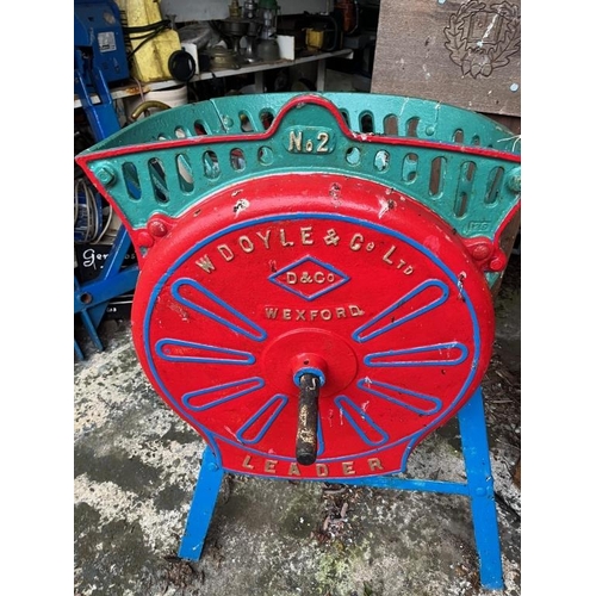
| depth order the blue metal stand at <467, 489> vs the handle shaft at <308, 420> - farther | the blue metal stand |
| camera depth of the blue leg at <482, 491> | 158.4 centimetres |
